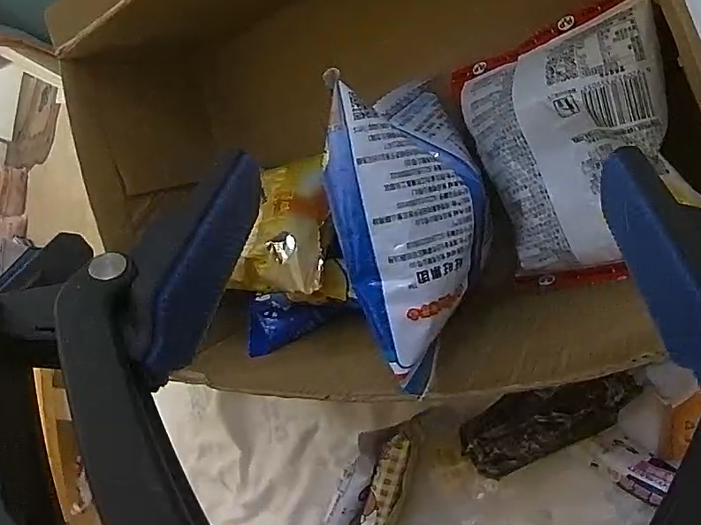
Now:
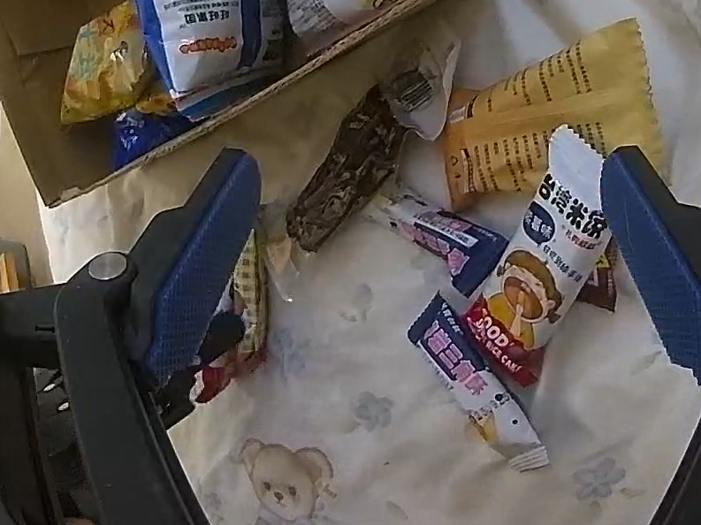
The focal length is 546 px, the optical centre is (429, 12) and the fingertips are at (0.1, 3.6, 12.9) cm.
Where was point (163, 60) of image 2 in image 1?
[383, 322]
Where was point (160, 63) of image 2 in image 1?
[376, 322]
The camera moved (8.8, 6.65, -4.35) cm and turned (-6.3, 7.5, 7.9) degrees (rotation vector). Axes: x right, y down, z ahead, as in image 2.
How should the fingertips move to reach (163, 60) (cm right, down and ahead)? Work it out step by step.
Same point in image 1: (383, 322)
Lens distortion: too large to triangulate
Estimated depth ≈ 21.0 cm
Right of the camera ≈ -11.2 cm
Down from the camera ≈ 2.0 cm
From the fingertips = (right, down, depth) - fingertips = (-11.2, 2.0, 21.0) - (0.1, 3.6, 12.9) = (-11.3, -1.6, 8.1) cm
If I closed now, would that point be between the fingertips? no
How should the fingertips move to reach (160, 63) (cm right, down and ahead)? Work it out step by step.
Same point in image 1: (376, 322)
Lens distortion: too large to triangulate
Estimated depth ≈ 21.0 cm
Right of the camera ≈ -11.4 cm
Down from the camera ≈ 2.1 cm
From the fingertips = (right, down, depth) - fingertips = (-11.4, 2.1, 21.0) - (0.1, 3.6, 12.9) = (-11.5, -1.5, 8.1) cm
If I closed now, would that point be between the fingertips? no
